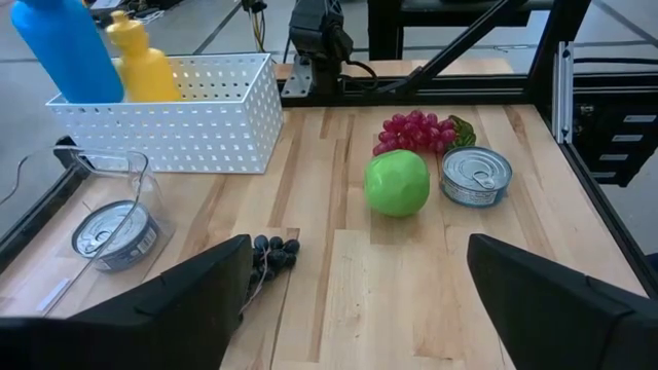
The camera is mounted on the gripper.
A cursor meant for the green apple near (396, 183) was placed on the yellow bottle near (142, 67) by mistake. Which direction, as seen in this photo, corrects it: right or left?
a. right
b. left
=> a.
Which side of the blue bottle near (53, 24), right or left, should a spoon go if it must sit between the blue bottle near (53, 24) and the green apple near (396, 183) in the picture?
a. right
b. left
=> a.
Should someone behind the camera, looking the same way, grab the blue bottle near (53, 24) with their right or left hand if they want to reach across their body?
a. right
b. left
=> a.
